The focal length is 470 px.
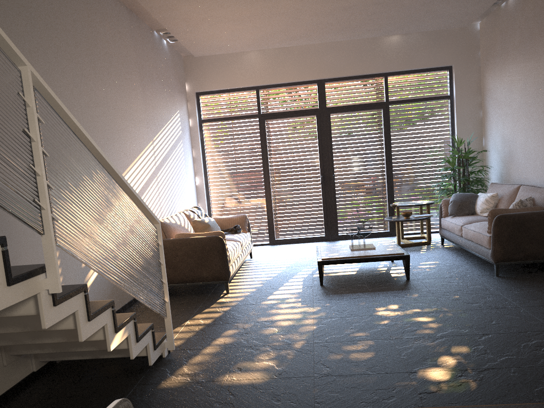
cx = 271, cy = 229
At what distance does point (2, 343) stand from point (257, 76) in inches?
261

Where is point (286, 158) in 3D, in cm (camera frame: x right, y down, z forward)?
(26, -132, 868)

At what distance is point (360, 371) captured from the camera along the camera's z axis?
3108 mm

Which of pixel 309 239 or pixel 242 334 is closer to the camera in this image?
pixel 242 334

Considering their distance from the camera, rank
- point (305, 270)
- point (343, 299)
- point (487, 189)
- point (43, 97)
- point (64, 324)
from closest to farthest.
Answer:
point (43, 97), point (64, 324), point (343, 299), point (305, 270), point (487, 189)

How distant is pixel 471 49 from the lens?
26.3 ft

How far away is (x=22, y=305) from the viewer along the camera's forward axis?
84.8 inches

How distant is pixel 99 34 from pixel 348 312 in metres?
3.87

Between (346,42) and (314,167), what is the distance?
7.25ft

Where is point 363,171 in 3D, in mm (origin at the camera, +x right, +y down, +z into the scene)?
(1673, -1069, 8586)

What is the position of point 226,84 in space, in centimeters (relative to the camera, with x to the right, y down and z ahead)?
(-82, -260, 842)

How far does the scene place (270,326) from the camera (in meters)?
4.15

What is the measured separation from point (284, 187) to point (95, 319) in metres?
6.41

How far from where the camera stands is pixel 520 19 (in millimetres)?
6464

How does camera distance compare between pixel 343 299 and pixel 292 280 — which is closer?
pixel 343 299

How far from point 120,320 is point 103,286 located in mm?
1848

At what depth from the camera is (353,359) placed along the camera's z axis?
3.30 meters

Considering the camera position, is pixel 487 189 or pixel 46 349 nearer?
pixel 46 349

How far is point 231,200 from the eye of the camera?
29.1 ft

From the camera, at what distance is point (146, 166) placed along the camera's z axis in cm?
613

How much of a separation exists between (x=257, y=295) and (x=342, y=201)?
3942mm

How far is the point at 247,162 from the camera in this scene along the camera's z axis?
28.7ft

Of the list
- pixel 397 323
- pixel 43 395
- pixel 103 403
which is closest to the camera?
pixel 103 403
